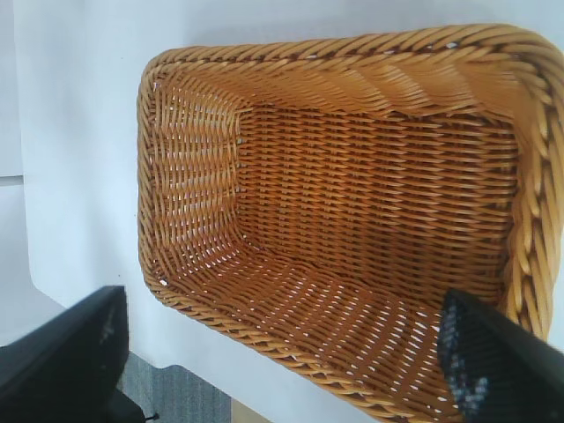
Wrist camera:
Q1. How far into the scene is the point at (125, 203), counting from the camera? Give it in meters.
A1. approximately 0.507 meters

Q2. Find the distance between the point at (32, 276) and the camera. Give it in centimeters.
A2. approximately 67.5 centimeters

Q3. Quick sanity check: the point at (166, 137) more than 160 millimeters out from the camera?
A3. yep

